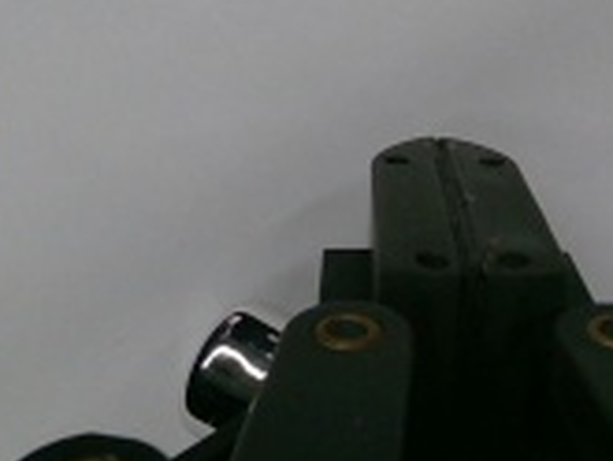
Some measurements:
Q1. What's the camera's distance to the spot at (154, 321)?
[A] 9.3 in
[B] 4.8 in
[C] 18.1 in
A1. [B]

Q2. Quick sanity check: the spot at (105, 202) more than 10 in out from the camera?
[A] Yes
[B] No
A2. [B]

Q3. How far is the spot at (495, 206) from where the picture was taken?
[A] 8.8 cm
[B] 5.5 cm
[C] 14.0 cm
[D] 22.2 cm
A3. [A]

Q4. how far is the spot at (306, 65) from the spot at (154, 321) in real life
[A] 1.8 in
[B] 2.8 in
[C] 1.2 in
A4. [A]

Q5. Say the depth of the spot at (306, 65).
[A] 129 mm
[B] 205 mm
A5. [A]

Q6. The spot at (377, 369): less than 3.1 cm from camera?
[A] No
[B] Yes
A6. [A]

